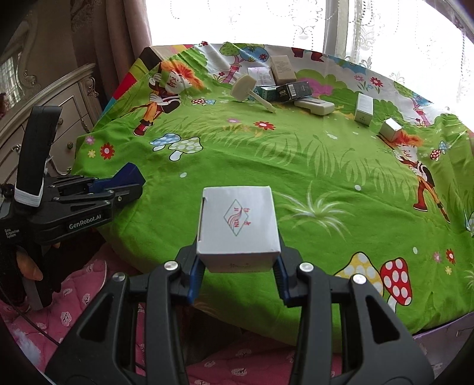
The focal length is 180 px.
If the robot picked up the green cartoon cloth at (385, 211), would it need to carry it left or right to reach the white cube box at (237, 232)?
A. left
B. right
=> A
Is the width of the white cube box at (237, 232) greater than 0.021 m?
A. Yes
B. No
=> A
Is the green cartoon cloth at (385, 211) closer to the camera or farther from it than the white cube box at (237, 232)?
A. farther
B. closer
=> A
